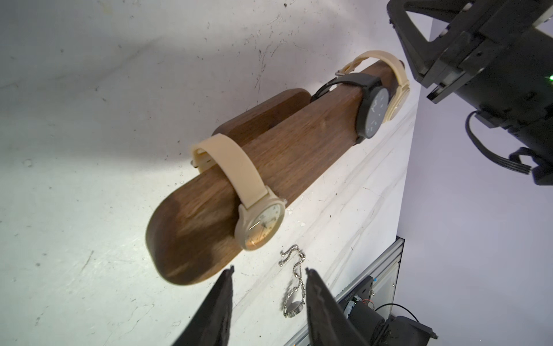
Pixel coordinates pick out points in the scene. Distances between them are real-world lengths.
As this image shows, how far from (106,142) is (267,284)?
0.223 m

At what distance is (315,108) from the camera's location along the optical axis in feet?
0.435

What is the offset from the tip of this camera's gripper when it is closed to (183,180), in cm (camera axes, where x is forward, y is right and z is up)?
(6.8, -7.5, 4.3)

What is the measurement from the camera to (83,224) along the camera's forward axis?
0.422 feet

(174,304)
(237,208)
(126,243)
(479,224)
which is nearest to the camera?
(237,208)

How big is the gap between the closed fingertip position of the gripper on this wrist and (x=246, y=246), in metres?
0.020

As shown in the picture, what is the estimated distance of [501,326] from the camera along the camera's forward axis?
0.467 m

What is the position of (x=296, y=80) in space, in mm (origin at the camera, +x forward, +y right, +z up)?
(221, 28, 96)

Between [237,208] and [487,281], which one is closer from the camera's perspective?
[237,208]

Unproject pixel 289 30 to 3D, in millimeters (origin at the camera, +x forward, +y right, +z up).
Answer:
(202, 18, 137)

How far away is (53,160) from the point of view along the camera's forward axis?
11.5 centimetres

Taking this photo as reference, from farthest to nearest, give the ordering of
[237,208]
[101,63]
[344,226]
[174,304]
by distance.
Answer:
[344,226] → [174,304] → [101,63] → [237,208]

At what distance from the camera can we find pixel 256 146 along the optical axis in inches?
4.22

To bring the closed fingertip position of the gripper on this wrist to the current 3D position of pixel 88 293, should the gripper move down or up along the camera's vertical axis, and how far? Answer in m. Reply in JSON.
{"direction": "down", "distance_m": 0.031}

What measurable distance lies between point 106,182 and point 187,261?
9.1 cm

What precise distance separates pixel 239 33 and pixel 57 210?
0.586ft

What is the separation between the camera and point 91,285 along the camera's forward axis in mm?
137

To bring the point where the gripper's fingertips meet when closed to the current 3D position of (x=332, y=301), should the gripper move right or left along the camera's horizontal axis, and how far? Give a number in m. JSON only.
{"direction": "right", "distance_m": 0.023}

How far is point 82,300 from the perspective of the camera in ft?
0.445

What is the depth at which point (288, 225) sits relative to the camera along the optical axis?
256 millimetres

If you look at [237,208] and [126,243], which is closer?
[237,208]

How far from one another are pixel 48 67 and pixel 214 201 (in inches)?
4.73

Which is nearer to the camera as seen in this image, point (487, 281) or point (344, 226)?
point (344, 226)

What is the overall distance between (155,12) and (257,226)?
15.0 centimetres

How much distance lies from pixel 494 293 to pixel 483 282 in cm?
2.5

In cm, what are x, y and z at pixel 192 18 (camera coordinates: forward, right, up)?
(14.6, -6.0, 10.7)

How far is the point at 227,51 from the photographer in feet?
0.545
